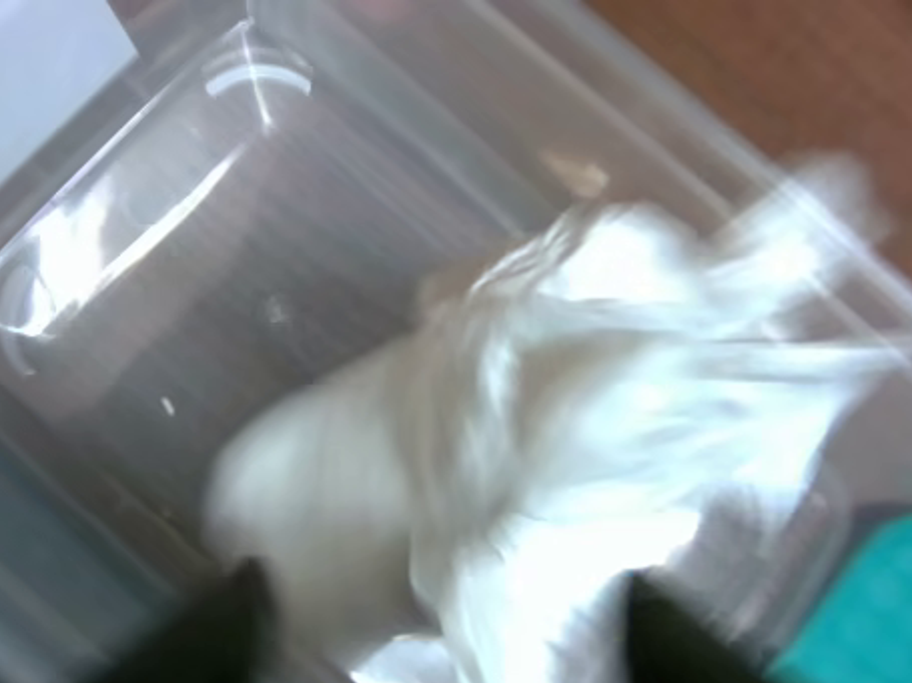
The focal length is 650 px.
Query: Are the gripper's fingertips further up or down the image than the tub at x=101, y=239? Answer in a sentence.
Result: The gripper's fingertips are further down in the image.
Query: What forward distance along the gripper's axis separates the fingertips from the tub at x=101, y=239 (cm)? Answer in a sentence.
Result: Measured along the approach axis, the fingertips are short of the tub at x=101, y=239 by 15.8 cm.
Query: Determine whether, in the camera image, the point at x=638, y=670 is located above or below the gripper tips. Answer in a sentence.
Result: The point at x=638, y=670 appears below the gripper tips in the camera image.
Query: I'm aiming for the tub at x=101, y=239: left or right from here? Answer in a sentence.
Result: With respect to the fingers, the tub at x=101, y=239 is located on the left.
